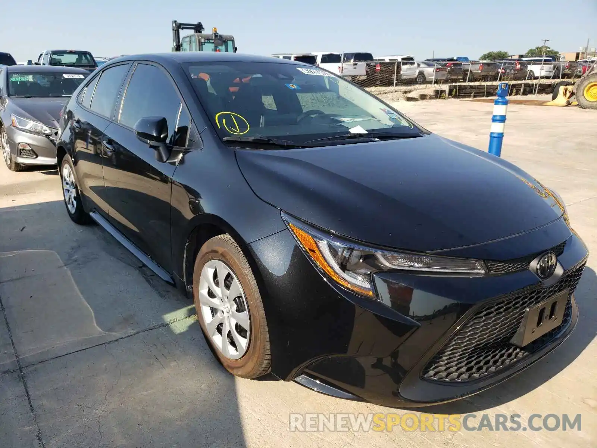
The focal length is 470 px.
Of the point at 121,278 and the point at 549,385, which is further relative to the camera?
the point at 121,278

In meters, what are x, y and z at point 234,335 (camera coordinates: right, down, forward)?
(-0.31, 0.54, 2.29)

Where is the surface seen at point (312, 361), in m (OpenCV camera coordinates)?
(0.06, 0.57, 1.94)

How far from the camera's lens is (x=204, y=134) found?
8.32 feet

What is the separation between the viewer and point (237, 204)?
2154 millimetres

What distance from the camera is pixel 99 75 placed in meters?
4.13

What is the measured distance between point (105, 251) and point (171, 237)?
1.69 metres

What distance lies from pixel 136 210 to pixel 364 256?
6.08ft

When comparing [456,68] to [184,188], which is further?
[456,68]

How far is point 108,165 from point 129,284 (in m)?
0.89

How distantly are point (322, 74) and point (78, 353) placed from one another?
8.29ft

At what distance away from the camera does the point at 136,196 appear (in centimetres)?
305

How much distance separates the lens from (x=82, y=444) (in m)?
2.01

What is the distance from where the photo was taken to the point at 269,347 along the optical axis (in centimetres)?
207

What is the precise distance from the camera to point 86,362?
2566mm

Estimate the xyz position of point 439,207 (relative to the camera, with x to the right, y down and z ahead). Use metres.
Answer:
(0.62, -0.07, 2.07)

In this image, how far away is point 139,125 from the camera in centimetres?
264

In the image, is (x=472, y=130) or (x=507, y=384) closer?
(x=507, y=384)

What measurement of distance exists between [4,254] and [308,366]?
10.8ft

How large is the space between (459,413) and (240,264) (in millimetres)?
1258

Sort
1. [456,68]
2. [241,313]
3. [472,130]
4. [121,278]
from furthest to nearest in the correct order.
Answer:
1. [456,68]
2. [472,130]
3. [121,278]
4. [241,313]

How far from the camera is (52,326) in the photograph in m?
2.93

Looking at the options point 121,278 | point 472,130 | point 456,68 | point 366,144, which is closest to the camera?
point 366,144
